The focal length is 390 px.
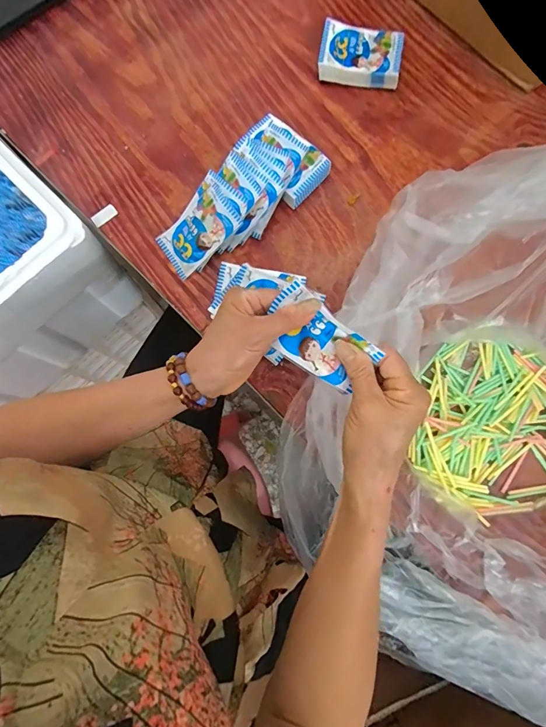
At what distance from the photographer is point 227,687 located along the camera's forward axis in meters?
0.32

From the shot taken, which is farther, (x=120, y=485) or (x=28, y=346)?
(x=28, y=346)

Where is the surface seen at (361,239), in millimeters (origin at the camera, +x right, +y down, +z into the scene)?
(112, -156, 486)

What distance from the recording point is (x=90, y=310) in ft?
1.95

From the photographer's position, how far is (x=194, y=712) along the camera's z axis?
0.651 feet

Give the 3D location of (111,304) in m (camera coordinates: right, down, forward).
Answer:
(-0.258, -0.095, 0.617)

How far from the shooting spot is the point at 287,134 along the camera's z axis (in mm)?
464

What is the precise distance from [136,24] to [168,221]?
316mm

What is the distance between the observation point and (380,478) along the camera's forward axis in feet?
0.98

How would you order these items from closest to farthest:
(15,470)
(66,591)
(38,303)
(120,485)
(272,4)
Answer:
1. (66,591)
2. (15,470)
3. (120,485)
4. (38,303)
5. (272,4)

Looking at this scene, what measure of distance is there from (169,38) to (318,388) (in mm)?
545

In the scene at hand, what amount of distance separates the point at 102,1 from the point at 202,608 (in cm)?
78.9

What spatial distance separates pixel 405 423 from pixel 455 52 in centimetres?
57.3

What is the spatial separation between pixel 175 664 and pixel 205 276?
0.39 meters

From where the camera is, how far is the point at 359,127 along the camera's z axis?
0.52 metres

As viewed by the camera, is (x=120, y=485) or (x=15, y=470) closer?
(x=15, y=470)

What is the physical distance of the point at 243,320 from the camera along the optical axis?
0.33 meters

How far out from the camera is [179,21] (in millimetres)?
554

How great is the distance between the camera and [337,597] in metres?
0.30

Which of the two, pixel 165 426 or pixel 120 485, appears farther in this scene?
pixel 165 426

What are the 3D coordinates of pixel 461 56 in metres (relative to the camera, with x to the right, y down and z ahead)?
(0.267, -0.437, 0.549)

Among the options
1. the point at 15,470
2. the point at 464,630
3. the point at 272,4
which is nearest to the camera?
the point at 15,470

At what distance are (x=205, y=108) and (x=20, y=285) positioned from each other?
13.32 inches
